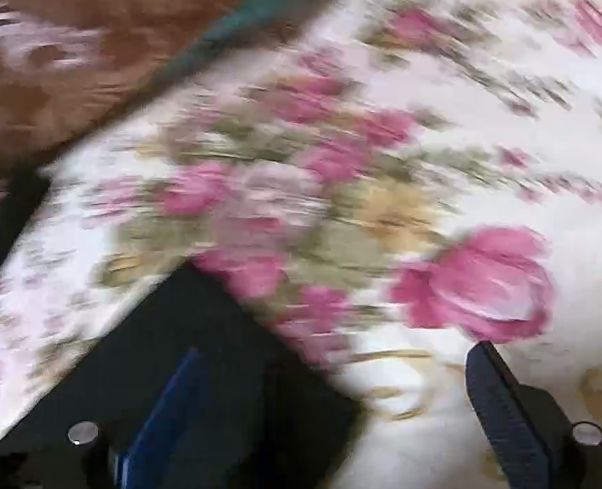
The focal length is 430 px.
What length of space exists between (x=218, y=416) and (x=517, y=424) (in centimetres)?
14.0

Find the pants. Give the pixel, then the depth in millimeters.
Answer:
(220, 372), 194 millimeters

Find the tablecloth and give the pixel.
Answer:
(470, 164)

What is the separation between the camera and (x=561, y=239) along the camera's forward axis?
0.166 meters

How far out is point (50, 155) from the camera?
437mm

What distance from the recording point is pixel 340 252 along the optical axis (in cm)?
21.5

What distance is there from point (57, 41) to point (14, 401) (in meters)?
0.299

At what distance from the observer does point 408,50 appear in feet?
0.948

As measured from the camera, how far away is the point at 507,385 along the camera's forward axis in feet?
0.287

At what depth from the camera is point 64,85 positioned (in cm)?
33.7

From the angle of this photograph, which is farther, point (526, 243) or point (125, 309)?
point (125, 309)

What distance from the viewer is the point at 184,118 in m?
0.355

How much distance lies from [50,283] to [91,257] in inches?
2.01

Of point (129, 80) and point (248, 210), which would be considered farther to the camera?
point (129, 80)

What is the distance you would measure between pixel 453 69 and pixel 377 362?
20.2cm

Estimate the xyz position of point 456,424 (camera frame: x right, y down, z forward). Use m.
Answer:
(0.058, 0.069, 0.143)

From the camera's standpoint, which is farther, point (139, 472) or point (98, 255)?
point (98, 255)

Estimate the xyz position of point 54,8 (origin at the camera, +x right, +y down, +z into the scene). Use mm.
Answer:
(-214, -198, 276)

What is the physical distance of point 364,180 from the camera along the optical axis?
0.775 feet
